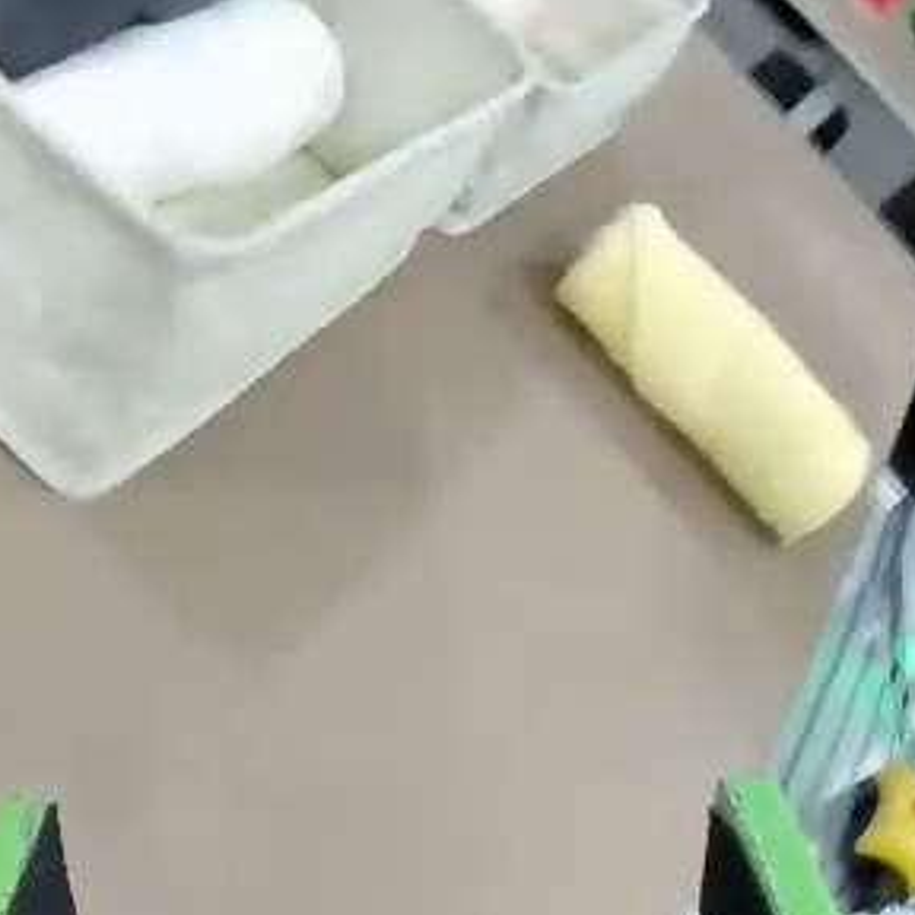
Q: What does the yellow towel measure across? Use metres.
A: The yellow towel: about 0.082 meters.
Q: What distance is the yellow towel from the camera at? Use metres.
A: Around 0.630 meters.
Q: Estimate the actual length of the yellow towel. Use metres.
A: I'd guess 0.209 meters.
